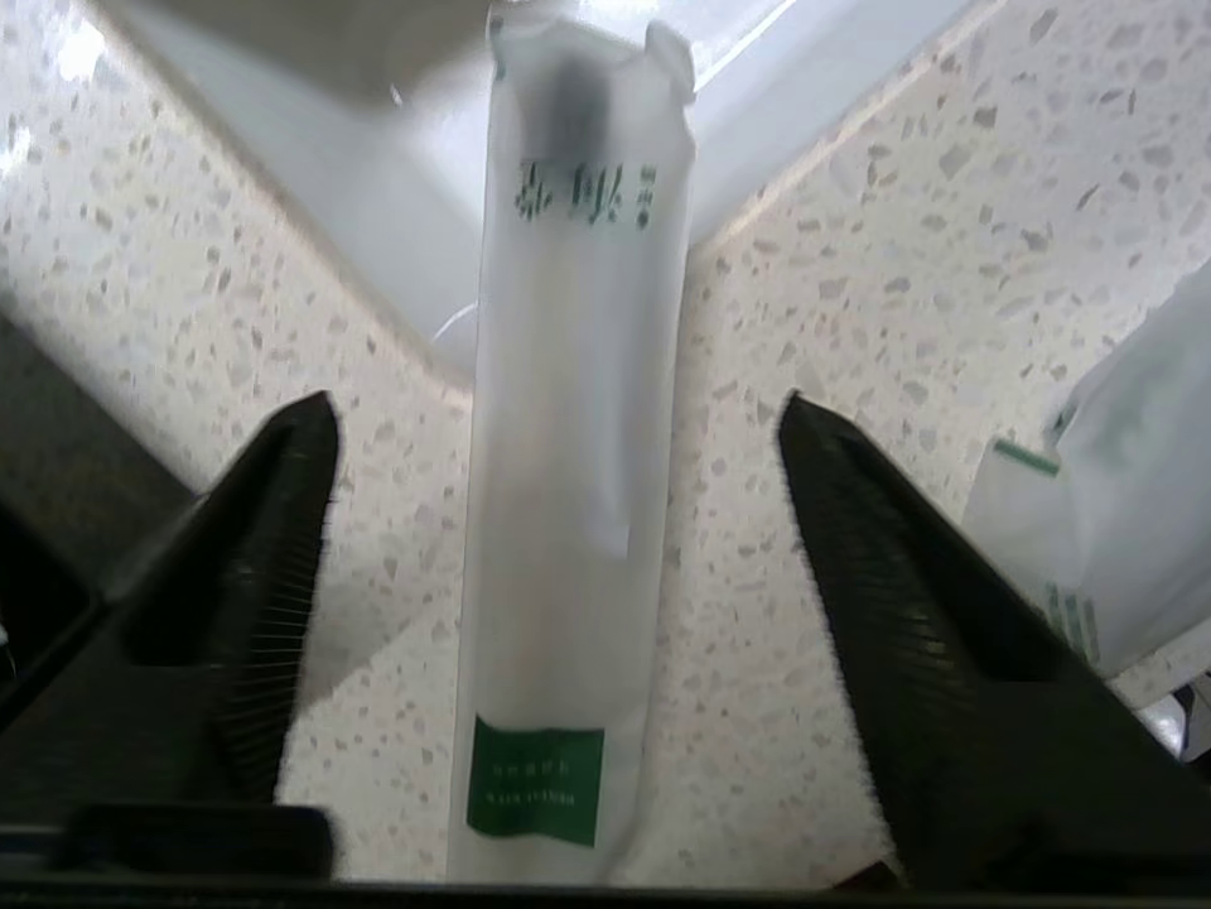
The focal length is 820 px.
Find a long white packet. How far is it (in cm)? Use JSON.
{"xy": [590, 147], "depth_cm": 13.0}
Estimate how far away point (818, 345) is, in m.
0.149
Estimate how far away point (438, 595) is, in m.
0.172
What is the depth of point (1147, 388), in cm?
12.3
